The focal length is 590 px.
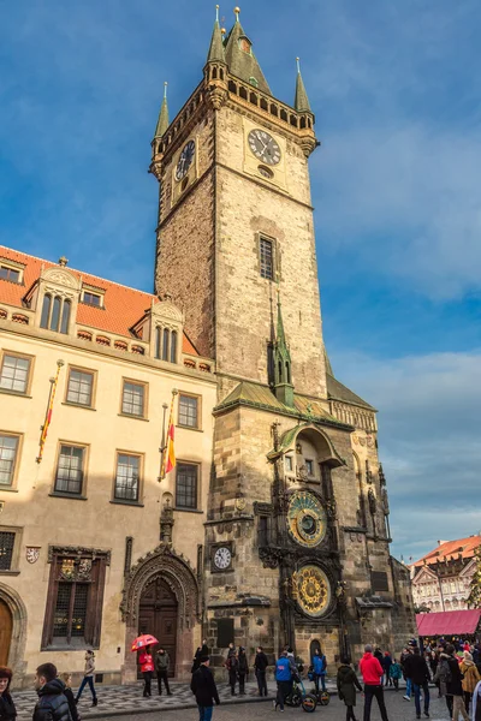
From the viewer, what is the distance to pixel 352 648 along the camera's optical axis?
875 inches

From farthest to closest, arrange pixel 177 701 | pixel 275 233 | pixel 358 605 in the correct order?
pixel 275 233 → pixel 358 605 → pixel 177 701

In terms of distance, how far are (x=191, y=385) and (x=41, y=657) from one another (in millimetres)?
11263

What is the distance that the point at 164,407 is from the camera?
2345 centimetres

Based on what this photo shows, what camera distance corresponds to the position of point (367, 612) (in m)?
23.0

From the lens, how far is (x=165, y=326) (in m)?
25.3

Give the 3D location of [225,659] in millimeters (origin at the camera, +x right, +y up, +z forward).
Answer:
(-511, -10164, 19922)

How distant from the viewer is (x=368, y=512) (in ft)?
95.8

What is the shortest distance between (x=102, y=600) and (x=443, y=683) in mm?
11259

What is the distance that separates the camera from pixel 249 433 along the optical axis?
76.2 ft

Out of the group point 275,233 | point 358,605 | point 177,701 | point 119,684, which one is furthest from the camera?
point 275,233

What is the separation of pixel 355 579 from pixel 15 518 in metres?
13.3

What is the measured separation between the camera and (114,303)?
27.4m

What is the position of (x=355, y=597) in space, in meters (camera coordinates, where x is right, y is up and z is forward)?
(4.54, -9.39, 23.16)

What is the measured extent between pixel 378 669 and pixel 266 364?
56.7 ft

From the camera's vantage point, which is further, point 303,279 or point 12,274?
point 303,279

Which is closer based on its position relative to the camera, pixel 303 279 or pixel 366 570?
pixel 366 570

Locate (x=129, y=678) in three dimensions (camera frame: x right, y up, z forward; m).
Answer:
(-3.66, -10.45, 19.25)

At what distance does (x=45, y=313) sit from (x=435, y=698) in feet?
60.3

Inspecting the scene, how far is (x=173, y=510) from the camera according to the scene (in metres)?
22.0

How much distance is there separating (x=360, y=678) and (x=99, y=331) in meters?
16.1

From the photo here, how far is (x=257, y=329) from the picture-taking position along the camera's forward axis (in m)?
28.0

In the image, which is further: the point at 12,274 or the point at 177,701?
the point at 12,274
